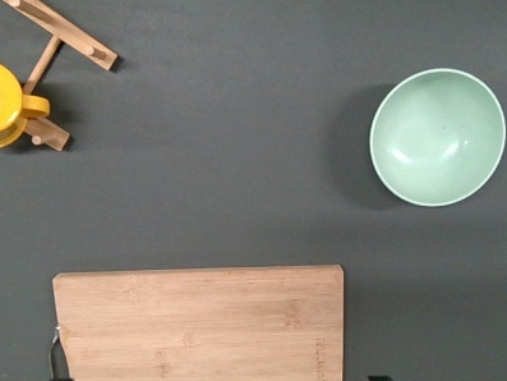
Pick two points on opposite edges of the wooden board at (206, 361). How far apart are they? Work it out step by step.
Physical size ≈ 32.3 cm
Edges: (69, 366), (341, 358)
Size in pixels = sqrt((341 - 69)^2 + (366 - 358)^2) = 272 px
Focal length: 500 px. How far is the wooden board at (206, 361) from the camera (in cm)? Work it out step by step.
Depth = focal length * physical size / size in pixels = 500 * 32.3 / 272 = 59.4 cm
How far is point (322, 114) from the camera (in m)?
0.535
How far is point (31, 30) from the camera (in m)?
0.513
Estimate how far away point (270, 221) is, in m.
0.561
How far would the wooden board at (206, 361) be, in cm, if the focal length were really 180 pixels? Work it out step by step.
Depth = focal length * physical size / size in pixels = 180 * 32.3 / 272 = 21.4 cm
